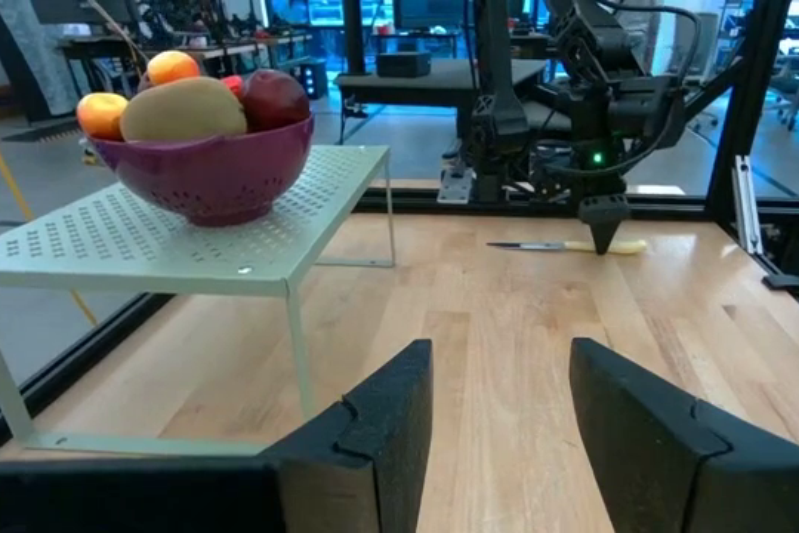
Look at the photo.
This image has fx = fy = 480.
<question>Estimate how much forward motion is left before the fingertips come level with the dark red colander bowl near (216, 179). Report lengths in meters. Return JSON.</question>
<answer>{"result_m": 0.206}</answer>
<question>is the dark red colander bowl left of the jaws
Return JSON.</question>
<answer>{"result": true}</answer>
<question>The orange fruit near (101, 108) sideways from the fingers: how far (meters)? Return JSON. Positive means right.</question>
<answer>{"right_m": -0.228}</answer>
